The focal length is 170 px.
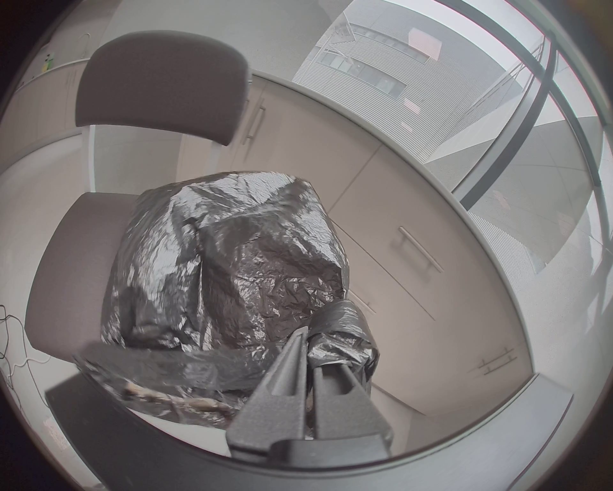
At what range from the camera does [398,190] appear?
323 millimetres

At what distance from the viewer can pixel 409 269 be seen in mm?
377

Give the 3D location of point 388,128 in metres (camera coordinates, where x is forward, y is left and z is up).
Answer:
(0.670, -0.411, 0.588)

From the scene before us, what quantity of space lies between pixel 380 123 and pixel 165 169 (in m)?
1.137

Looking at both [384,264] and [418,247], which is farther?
[384,264]

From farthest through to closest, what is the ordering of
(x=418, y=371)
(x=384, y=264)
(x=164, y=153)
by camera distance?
(x=164, y=153), (x=418, y=371), (x=384, y=264)

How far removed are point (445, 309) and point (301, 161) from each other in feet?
1.866

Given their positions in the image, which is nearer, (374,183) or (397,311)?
(374,183)

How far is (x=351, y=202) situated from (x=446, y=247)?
25.4cm

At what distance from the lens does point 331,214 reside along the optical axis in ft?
1.387

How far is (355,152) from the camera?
0.337 meters

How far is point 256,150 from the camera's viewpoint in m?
0.451

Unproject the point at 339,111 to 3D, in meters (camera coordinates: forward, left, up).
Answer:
(0.309, -0.076, 0.305)

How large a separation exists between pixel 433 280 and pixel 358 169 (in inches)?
13.24

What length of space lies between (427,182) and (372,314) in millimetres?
404

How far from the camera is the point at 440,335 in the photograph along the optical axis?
38.9 centimetres

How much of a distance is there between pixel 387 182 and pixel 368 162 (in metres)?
0.061

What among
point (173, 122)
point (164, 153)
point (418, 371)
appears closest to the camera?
point (173, 122)

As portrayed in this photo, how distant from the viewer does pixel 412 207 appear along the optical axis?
321 millimetres

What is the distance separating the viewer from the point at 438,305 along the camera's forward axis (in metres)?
0.365

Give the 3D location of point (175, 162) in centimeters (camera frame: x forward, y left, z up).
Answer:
(65.9, 67.8, 42.8)

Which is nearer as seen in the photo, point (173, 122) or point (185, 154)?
point (173, 122)

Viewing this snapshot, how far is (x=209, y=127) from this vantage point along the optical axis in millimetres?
261
